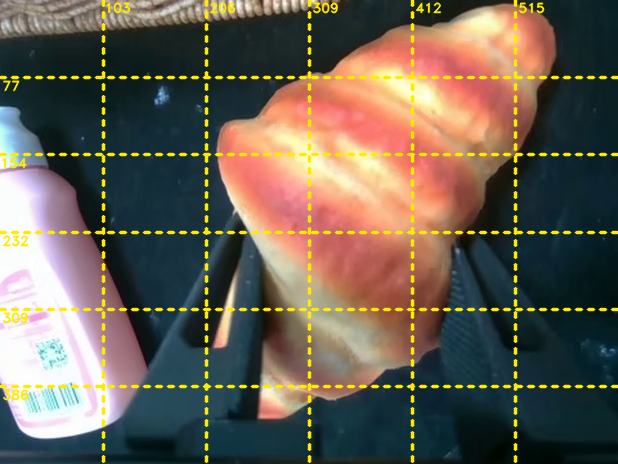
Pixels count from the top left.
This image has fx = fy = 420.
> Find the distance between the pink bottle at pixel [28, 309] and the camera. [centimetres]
13.9 centimetres
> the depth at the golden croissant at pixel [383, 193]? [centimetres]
9.8 centimetres
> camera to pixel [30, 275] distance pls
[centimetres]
13.6 centimetres
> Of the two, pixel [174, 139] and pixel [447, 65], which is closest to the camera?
pixel [447, 65]
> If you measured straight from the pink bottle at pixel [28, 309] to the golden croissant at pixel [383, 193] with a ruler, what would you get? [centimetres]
12.3 centimetres
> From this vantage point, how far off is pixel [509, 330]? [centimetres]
8.9 centimetres
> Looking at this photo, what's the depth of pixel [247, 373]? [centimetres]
8.0 centimetres
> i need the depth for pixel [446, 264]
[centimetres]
10.3 centimetres
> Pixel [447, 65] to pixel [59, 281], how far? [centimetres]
13.5 centimetres
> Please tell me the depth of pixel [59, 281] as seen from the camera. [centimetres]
13.9 centimetres
